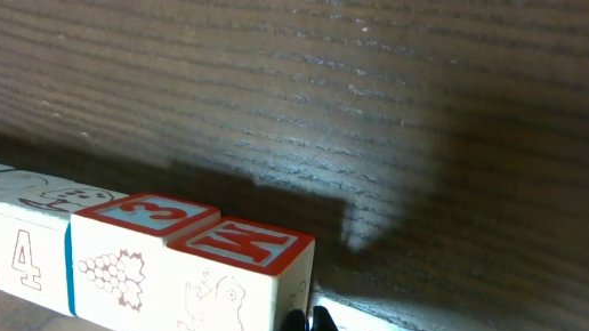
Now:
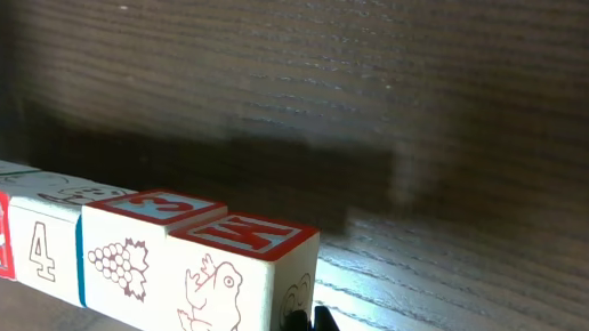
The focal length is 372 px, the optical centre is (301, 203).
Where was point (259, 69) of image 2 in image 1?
[203, 14]
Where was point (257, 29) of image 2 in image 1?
out of view
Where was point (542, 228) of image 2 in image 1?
[573, 214]
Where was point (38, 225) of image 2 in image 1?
moved
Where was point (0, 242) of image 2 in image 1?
moved
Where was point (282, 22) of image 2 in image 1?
out of view
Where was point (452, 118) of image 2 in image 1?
[450, 66]
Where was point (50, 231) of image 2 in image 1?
moved
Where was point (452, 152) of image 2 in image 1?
[450, 113]
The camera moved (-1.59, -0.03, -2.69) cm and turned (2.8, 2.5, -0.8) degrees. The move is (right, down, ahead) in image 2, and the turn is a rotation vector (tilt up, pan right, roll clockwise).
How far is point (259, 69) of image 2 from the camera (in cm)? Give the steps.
Match in image 1: (203, 14)
Lens distortion: small
With the camera's turn undone = (203, 14) rotated by (-2.8, -2.5, 0.8) degrees = (190, 33)
Shift in x = 190 - 259 = -69 px
Pixels from centre = 190 - 301 = -111 px
Depth = (focal length * move right - pixels from centre * move ahead) / shift = (372 * (-1.59) - (-111) * (-2.69)) / (-69) = (-591.48 - 298.59) / (-69) = -890.07 / (-69) = 12.9 cm
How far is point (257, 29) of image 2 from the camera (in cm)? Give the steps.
Match in image 1: out of view, so can't triangulate
Depth by eye ≈ 12.7 cm
